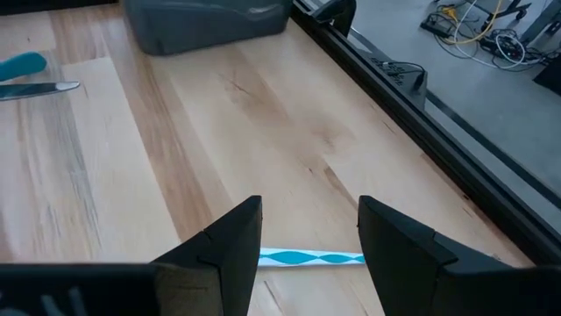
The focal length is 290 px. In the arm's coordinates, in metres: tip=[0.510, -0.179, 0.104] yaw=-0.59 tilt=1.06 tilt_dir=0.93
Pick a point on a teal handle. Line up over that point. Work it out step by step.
Teal handle: at (312, 258)
Spot straight below the gripper: (286, 283)
Error right in the picture ≈ 0.016 m
Error up in the picture ≈ 0.013 m
Picture right, in the arm's axes = (cos(yaw), sin(yaw)) = (cos(-0.59), sin(-0.59)) = (0.831, -0.556)
Picture up, in the arm's axes = (-sin(yaw), cos(yaw)) = (0.556, 0.831)
Move = error right × picture right + error up × picture up = 0.016 × (0.831, -0.556) + 0.013 × (0.556, 0.831) = (0.021, 0.002) m
Target = tip + move = (0.510, -0.179) + (0.021, 0.002) = (0.531, -0.177) m
Length of the move = √(0.021² + 0.002²) = 0.021 m
Lined up already (within 0.02 m)? 0.021 ≥ 0.02, so no
